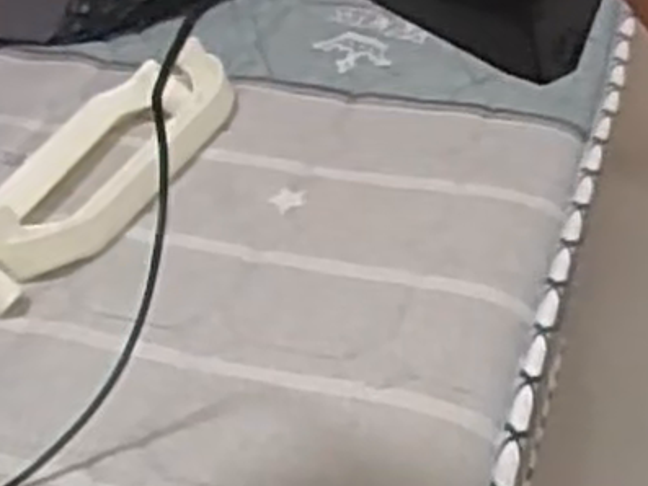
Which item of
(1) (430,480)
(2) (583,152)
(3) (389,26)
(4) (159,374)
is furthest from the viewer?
(3) (389,26)

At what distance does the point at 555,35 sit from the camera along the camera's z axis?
0.308 metres

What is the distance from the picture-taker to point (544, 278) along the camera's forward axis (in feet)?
2.638

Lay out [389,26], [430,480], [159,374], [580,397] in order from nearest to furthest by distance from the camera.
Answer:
[430,480], [159,374], [389,26], [580,397]

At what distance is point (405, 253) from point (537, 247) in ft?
0.304

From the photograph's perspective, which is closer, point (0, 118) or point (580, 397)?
point (0, 118)

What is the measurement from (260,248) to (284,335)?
9.6cm

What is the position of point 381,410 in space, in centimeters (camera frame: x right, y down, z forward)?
(3.4, 10.1, 71.6)

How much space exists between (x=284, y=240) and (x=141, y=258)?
0.103 metres

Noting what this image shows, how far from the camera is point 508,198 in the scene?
2.853ft

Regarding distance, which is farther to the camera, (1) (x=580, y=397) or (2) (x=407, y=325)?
(1) (x=580, y=397)

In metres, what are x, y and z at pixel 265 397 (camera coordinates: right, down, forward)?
(-0.036, 0.095, 0.724)

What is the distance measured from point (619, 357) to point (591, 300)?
85 mm

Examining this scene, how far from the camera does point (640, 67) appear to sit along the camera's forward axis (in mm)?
1579

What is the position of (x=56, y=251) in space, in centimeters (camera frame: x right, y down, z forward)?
(-18.5, 0.6, 81.0)

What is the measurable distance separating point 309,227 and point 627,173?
80.8cm

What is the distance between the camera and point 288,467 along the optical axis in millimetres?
679

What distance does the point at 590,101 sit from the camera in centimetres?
97.5

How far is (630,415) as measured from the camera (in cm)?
127.3

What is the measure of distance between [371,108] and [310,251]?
0.627 feet

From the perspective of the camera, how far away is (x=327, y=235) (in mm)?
847

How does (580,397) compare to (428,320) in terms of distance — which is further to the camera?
(580,397)

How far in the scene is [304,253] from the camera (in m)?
0.834
